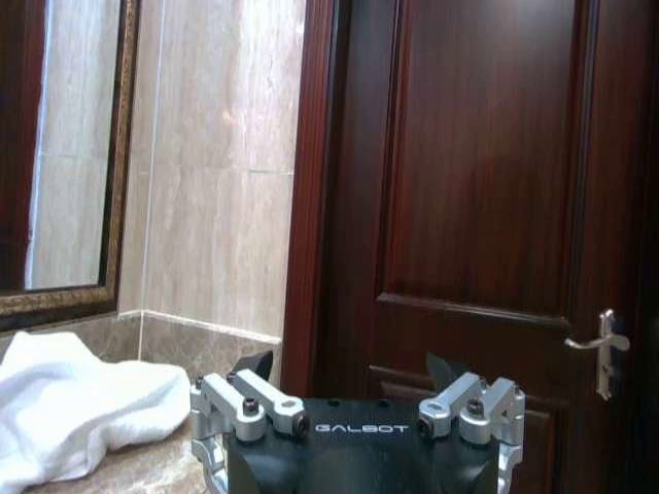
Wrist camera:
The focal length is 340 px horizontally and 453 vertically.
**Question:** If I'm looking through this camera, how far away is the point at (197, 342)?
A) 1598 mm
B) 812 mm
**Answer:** B)

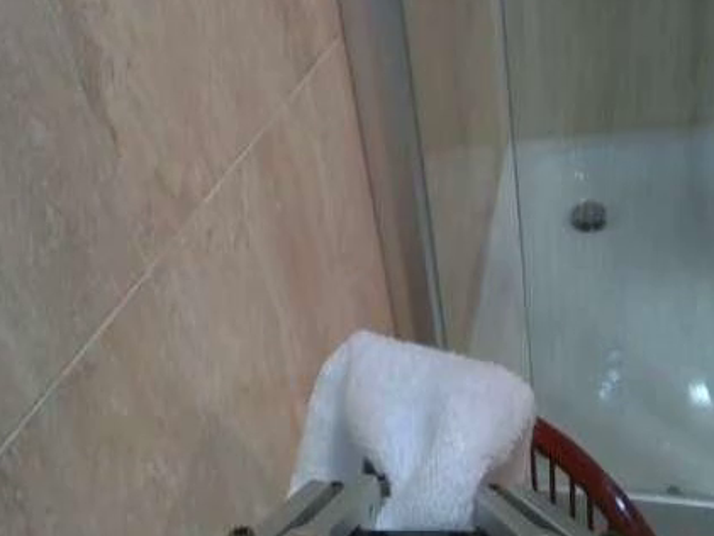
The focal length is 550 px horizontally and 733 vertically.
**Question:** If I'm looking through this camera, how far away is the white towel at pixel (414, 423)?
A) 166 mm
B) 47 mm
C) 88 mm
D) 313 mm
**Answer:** A)

